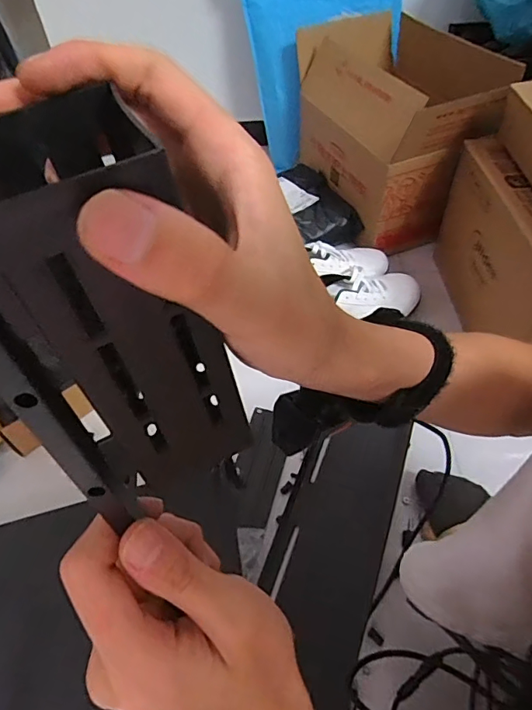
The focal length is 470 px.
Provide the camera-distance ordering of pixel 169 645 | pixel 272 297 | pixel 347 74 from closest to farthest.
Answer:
pixel 272 297 → pixel 169 645 → pixel 347 74

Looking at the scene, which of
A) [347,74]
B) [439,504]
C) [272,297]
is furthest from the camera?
[347,74]

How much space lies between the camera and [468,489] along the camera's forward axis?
0.645 meters

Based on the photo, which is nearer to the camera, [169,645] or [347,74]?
[169,645]

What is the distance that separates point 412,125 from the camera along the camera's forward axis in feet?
2.331

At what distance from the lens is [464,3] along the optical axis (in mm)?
1112

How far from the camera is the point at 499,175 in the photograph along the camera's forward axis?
2.228 feet

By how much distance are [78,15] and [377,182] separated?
872 mm

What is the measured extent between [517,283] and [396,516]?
359mm

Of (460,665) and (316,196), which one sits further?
(316,196)

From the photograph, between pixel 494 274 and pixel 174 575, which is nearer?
pixel 174 575

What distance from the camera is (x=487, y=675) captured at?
0.498 m

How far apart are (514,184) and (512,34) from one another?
41.6 centimetres

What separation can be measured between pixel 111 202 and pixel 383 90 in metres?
0.828

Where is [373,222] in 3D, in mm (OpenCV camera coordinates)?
(209, -263, 893)

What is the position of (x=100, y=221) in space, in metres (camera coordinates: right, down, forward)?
(-0.037, -0.030, 0.101)

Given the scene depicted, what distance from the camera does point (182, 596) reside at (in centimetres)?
19.9

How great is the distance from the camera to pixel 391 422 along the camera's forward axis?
265 millimetres

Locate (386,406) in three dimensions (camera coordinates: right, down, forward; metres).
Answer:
(0.063, 0.025, 0.256)

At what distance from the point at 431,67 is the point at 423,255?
0.367 meters

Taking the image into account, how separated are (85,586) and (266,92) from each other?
3.526ft

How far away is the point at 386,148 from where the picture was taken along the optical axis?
30.56 inches

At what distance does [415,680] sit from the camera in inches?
20.74
